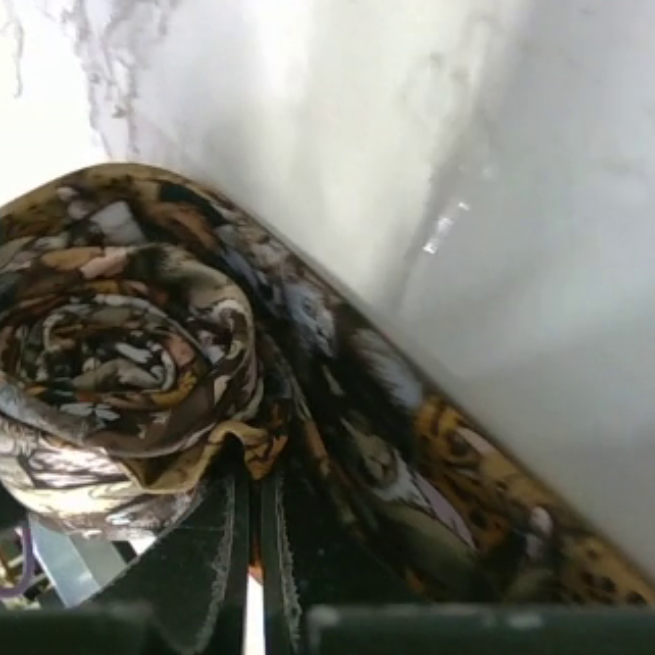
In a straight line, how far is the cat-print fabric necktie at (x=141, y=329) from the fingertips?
~3.8 cm
